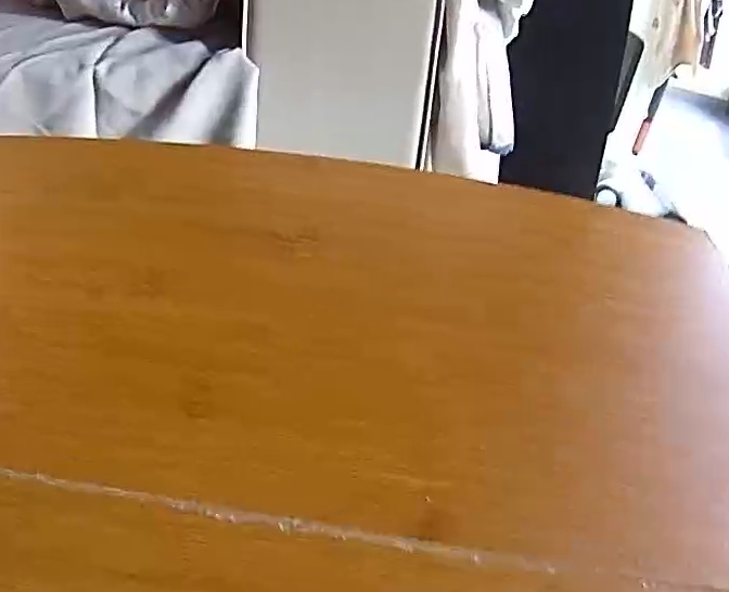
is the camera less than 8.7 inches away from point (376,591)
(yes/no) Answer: Yes
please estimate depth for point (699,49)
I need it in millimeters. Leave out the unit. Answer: 1718
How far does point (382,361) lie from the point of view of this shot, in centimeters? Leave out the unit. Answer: 25.6
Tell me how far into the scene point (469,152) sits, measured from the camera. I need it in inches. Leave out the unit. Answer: 47.2
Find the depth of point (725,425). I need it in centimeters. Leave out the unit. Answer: 25.7
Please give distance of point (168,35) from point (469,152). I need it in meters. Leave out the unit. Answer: 0.460
